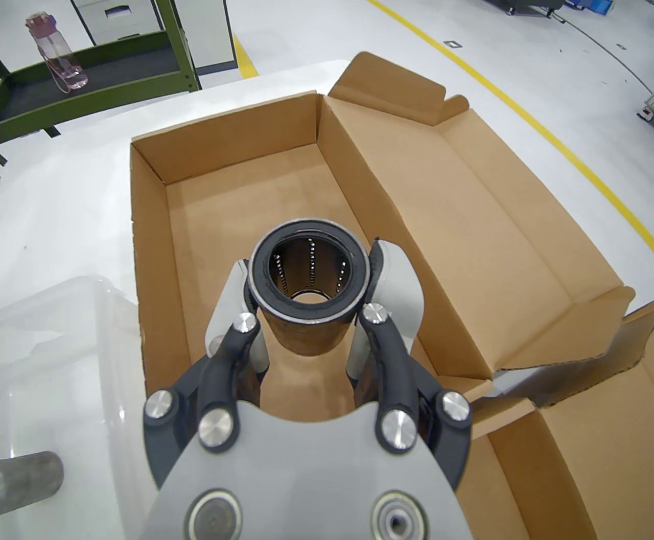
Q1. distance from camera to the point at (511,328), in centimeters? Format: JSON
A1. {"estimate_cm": 17.6}

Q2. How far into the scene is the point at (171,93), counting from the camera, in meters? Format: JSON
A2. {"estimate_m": 0.699}

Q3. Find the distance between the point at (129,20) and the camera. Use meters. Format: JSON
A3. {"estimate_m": 1.157}

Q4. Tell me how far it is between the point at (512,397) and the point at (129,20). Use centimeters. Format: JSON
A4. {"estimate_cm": 203.5}

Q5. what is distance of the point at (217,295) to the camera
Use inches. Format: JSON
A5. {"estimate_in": 9.5}

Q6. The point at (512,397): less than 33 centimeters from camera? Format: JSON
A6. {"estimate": true}

